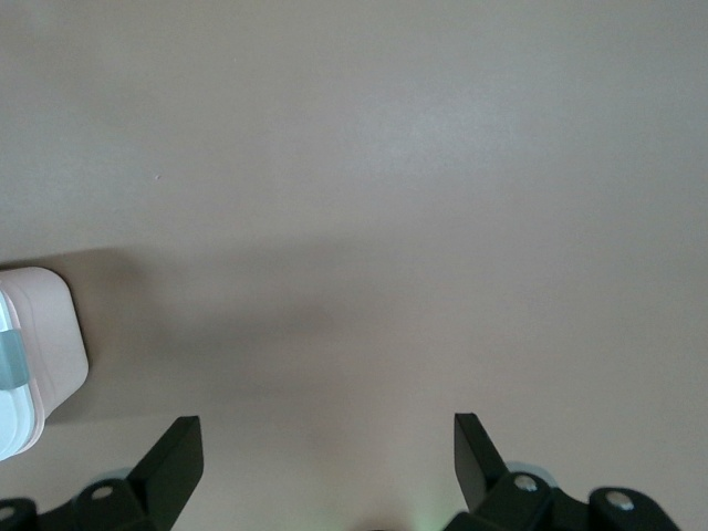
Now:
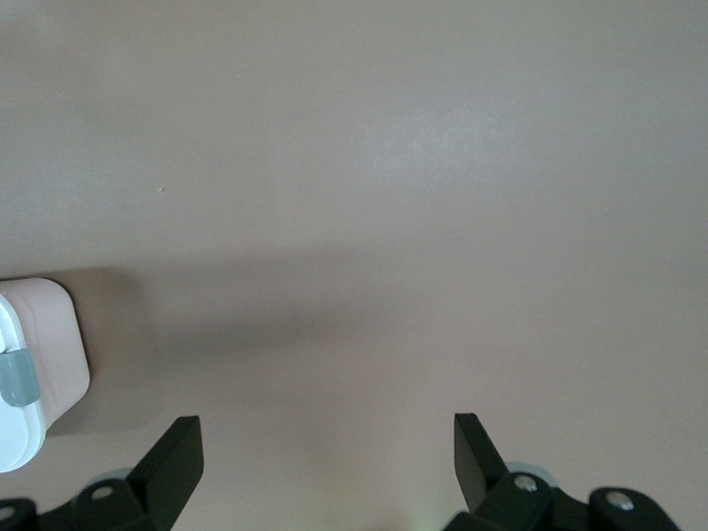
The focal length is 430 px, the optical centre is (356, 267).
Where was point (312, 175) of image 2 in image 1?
[310, 162]
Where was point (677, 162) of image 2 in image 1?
[680, 148]
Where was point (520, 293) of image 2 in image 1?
[520, 281]
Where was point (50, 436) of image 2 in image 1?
[48, 425]
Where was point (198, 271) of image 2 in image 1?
[196, 260]
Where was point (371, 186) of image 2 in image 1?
[370, 173]
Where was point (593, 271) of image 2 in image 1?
[594, 259]
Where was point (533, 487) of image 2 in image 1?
on the gripper
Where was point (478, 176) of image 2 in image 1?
[478, 163]
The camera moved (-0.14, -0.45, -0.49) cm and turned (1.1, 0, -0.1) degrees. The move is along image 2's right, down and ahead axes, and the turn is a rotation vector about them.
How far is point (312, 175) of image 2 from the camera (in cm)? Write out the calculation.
Same point in image 1: (310, 162)
Lens distortion: small
Corrected for the turn = (310, 162) rotated by (-1.1, 0, 0.1) degrees = (310, 171)
Parallax in y = 171 - 175 = -4 px, too small to triangulate
Depth by eye ~ 58.9 cm
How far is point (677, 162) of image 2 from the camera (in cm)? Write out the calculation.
Same point in image 1: (680, 148)
Lens distortion: small
Corrected for the turn = (680, 148) rotated by (-1.1, 0, 0.1) degrees = (679, 157)
Parallax in y = 157 - 162 = -5 px, too small to triangulate
Depth by eye ~ 56.9 cm
